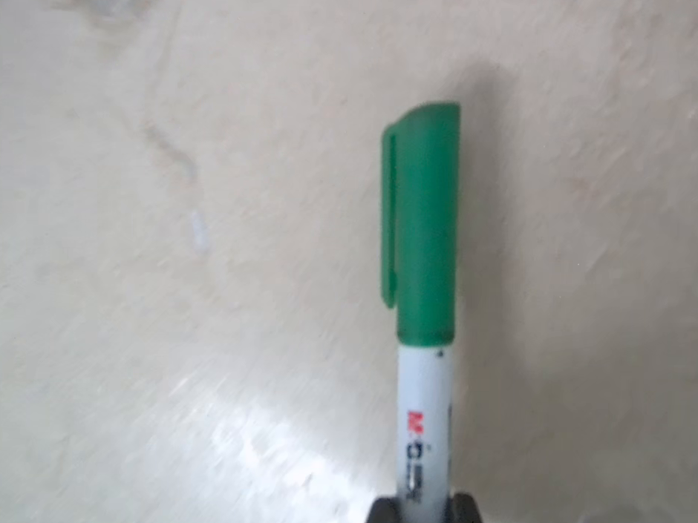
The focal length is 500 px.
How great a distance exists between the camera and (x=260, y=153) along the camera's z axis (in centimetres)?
12.2

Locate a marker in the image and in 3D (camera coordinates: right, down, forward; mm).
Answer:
[425, 426], at (14, 28, 90)

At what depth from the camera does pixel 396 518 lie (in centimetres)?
8.9

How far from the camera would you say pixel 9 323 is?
149mm

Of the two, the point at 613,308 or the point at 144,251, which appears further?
the point at 144,251

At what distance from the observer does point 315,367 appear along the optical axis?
121mm

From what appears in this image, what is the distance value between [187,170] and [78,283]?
0.136 feet

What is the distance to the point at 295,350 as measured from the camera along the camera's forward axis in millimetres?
122

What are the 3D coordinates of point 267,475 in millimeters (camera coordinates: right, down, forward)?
(-18, 48, 127)

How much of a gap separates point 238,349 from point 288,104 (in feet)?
0.183

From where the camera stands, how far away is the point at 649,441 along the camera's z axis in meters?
0.097

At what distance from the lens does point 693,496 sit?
0.095 metres

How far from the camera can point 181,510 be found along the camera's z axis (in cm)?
13.5

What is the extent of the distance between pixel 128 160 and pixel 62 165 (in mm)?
19

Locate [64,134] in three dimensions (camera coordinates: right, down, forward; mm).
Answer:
(-71, -31, 140)

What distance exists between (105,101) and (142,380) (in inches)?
2.61

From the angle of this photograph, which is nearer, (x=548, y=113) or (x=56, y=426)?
(x=548, y=113)

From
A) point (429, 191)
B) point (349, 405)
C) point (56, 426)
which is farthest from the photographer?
point (56, 426)
